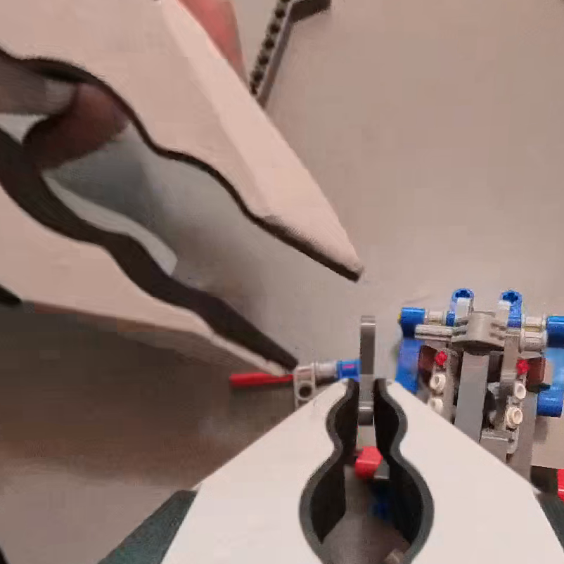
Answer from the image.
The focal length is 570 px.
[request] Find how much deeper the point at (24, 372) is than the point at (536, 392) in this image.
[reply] 0.064 metres
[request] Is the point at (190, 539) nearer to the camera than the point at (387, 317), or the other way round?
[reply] the point at (190, 539)
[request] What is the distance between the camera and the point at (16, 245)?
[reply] 0.144 metres
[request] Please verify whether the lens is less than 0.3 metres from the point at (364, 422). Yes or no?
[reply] yes
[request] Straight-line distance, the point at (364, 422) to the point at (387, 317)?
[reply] 0.080 metres
